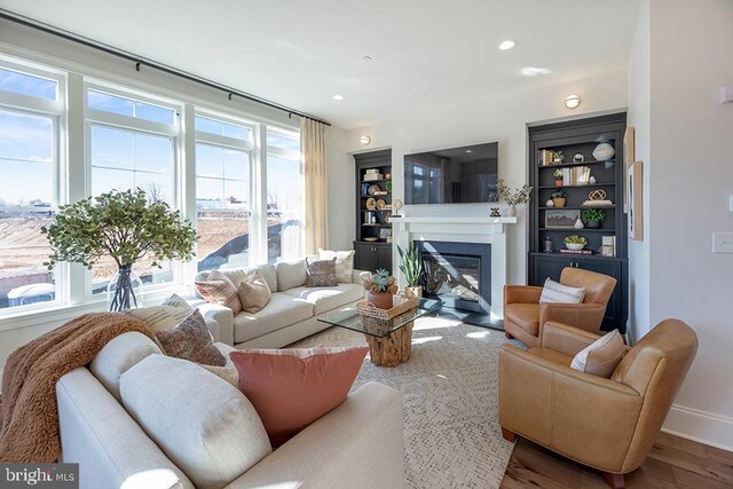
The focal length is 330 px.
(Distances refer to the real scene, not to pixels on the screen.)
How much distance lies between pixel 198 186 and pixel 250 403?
354 centimetres

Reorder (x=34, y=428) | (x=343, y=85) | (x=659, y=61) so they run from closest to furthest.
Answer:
(x=34, y=428) < (x=659, y=61) < (x=343, y=85)

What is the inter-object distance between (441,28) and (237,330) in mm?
3059

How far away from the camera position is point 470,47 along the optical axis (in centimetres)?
302

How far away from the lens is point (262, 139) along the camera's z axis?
14.8ft

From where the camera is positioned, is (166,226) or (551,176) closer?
(166,226)

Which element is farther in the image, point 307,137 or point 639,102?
point 307,137

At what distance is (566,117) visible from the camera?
385 centimetres

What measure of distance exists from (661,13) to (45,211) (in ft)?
15.6

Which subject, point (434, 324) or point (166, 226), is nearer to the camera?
point (166, 226)

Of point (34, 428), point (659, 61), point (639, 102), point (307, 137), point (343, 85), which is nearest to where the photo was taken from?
point (34, 428)

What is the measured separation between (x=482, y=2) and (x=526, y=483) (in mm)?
3013

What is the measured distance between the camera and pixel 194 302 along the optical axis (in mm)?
3080

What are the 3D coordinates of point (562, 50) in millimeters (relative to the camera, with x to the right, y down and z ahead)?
(1836, -1809, 3125)

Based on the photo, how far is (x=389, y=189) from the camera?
5.53 meters

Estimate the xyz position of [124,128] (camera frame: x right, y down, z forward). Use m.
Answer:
(-2.43, -1.16, 3.35)

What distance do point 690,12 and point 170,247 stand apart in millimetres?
3738

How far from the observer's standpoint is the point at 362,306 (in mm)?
2939

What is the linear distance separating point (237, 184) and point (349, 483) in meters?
4.03

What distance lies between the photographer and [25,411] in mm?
1279

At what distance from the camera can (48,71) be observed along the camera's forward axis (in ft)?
9.32

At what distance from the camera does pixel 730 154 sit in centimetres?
186

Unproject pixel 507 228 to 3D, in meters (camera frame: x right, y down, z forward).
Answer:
(1.79, -0.20, 4.23)
